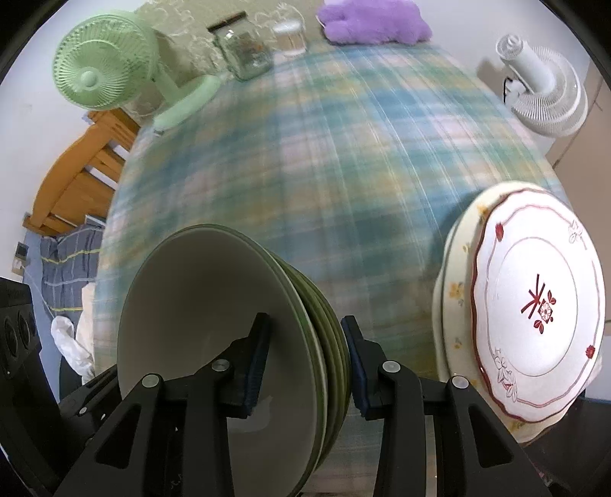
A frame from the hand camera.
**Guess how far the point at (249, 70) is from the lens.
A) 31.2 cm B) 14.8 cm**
A) 31.2 cm

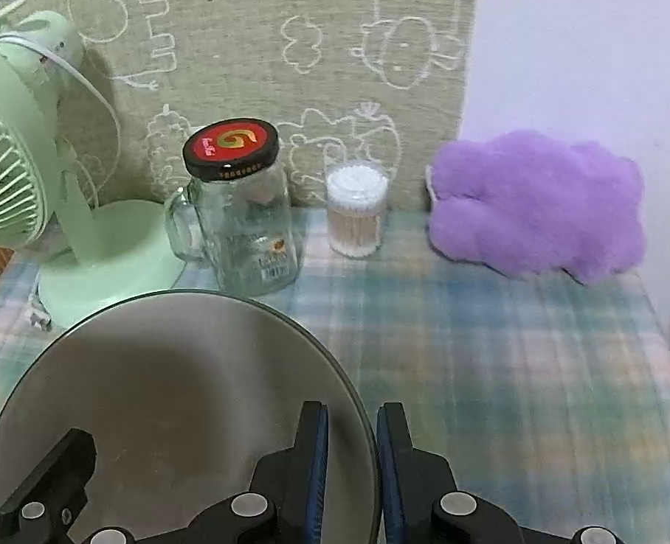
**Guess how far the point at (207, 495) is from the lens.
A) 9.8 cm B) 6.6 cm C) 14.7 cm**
C) 14.7 cm

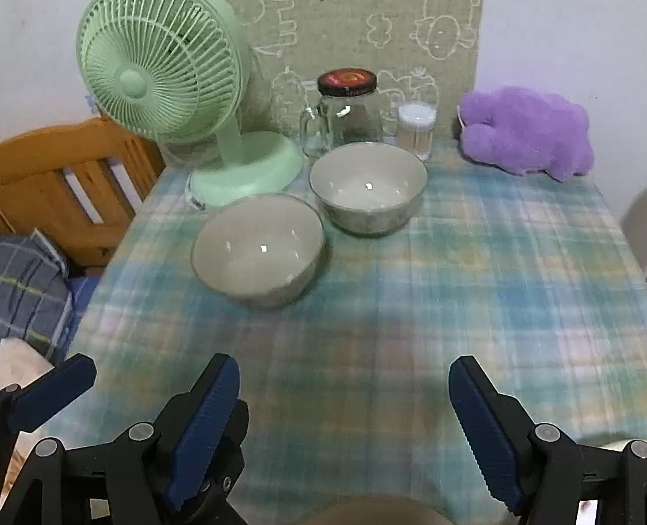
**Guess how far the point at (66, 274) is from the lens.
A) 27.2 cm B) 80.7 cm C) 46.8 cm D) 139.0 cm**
B) 80.7 cm

